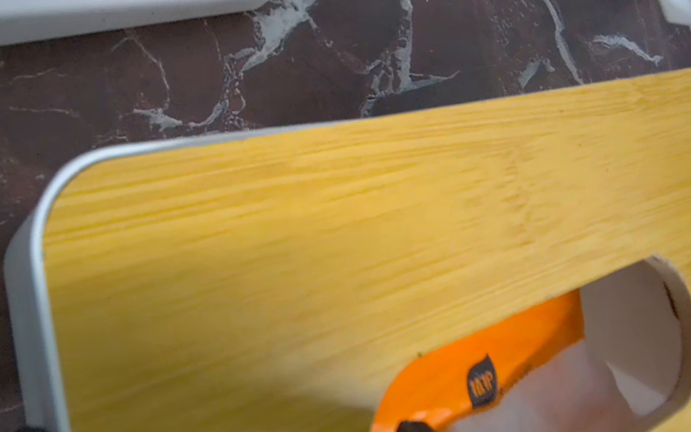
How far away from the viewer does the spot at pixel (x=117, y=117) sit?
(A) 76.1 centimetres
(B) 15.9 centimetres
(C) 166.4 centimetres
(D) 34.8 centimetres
B
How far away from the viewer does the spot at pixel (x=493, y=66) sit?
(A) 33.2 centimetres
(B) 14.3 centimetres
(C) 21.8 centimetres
A
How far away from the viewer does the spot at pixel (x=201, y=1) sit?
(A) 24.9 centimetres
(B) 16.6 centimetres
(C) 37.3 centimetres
B
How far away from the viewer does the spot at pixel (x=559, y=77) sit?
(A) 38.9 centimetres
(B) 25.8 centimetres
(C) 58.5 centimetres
A
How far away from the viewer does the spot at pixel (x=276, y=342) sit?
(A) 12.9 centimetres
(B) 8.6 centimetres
B
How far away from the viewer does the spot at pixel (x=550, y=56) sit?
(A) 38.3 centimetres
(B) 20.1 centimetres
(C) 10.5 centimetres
A
